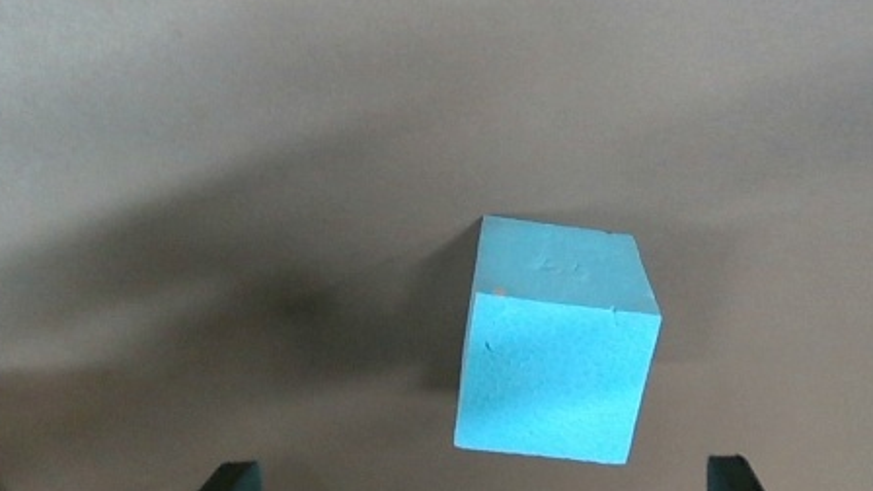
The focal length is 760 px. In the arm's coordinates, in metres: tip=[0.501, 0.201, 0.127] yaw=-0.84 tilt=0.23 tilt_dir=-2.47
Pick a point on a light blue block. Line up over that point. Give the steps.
Light blue block: at (564, 318)
Spot straight below the gripper: (502, 296)
Offset right in the image ≈ 0.019 m
Offset up in the image ≈ -0.007 m
Image right, in the arm's axes = (cos(yaw), sin(yaw)) = (cos(-0.84), sin(-0.84)) = (0.667, -0.745)
Image up, in the arm's axes = (-sin(yaw), cos(yaw)) = (0.745, 0.667)
Move = offset right × image right + offset up × image up = 0.019 × (0.667, -0.745) + (-0.007) × (0.745, 0.667) = (0.007, -0.019) m
New position = tip + move = (0.501, 0.201) + (0.007, -0.019) = (0.508, 0.182) m
Length of the move = √(0.007² + (-0.019)²) = 0.02025 m
Lined up to begin with (within 0.02 m)? 0.02025 ≥ 0.02, so no
